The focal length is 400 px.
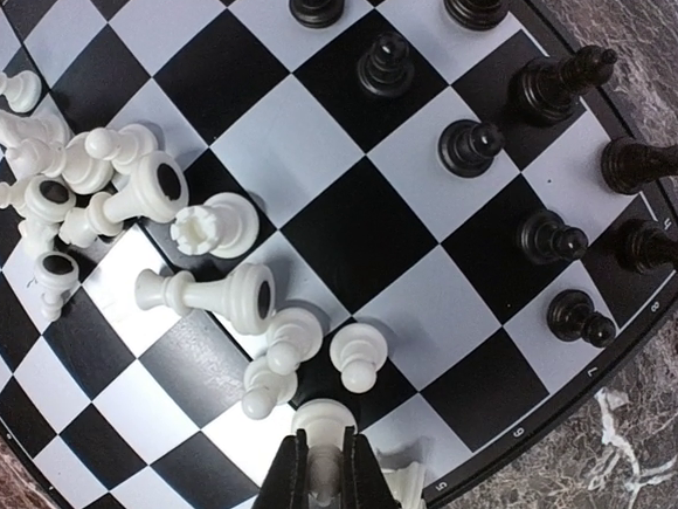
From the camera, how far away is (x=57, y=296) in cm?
11.0

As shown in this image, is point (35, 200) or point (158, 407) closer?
point (35, 200)

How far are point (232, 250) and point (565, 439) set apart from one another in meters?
0.143

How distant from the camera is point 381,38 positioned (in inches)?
3.18

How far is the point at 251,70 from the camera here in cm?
10.5

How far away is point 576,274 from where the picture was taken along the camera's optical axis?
10.7cm

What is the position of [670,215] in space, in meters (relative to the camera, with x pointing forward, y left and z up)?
(0.103, -0.112, 0.012)

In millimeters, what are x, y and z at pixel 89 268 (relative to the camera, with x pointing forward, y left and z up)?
(114, 82, -5)

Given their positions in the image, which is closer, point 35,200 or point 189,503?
point 35,200

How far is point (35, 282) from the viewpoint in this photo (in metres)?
0.117

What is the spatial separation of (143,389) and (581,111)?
0.166 m

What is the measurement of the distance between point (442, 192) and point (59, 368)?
0.146 metres

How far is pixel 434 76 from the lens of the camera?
4.03 inches

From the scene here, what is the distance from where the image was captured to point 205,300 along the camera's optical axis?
0.101 metres

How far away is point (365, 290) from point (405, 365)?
0.025 m

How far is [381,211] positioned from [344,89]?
0.116ft

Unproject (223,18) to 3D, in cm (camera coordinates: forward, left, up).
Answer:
(10.3, 3.4, 7.1)

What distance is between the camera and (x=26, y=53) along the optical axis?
10.7 centimetres

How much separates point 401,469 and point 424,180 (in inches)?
3.44

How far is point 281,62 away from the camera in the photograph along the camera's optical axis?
0.341 ft
